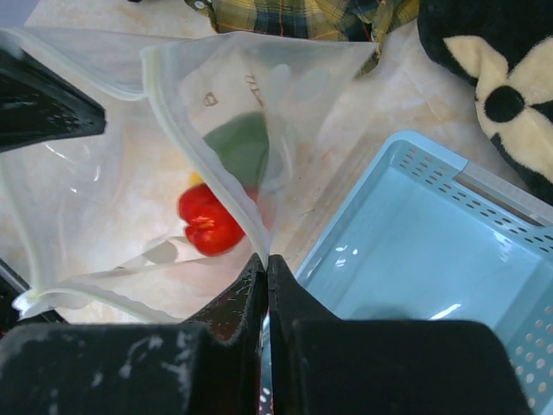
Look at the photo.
### Would turning the camera left reduce the error in centring the blue basket at (433, 238)?
no

### Were the bag at (125, 244) exchanged with an item placed at the very middle of the picture, in which direction, left or right, would the item be carried?
left

### Splitting the photo down the middle, which half would be safe to throw away if the part of the bag at (125, 244) is needed, right or left?
right

